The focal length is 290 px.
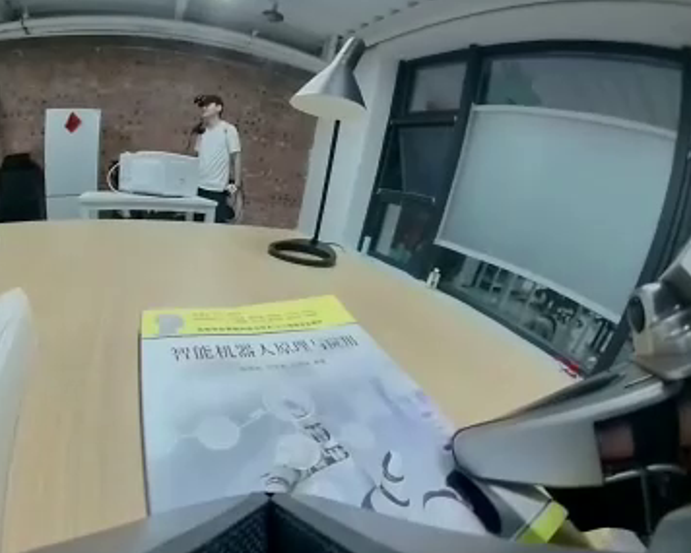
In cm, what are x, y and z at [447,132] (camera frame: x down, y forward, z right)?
(-135.2, 279.7, 97.7)

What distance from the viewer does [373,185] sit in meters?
3.451

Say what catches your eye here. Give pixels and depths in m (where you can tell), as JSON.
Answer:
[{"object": "yellow top band", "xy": [255, 317]}, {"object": "black desk lamp", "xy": [330, 88], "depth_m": 0.524}]

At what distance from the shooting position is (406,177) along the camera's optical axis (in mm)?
3256

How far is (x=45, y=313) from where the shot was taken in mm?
189

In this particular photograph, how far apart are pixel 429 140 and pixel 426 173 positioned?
0.330 meters

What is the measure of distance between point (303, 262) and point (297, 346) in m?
0.389

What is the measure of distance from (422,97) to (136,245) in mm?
3419

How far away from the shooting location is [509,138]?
233.4cm

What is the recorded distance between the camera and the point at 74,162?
80.72 inches

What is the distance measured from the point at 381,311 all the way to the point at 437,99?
323.6 centimetres

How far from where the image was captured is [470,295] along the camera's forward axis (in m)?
2.640

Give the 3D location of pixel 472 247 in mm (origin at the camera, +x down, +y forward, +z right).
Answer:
(-269, 2572, 1078)

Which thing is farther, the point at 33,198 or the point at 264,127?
the point at 264,127

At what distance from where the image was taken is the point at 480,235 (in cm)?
252.6

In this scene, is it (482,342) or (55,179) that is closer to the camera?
(482,342)

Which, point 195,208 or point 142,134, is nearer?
point 195,208

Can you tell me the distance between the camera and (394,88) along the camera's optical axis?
322.4cm
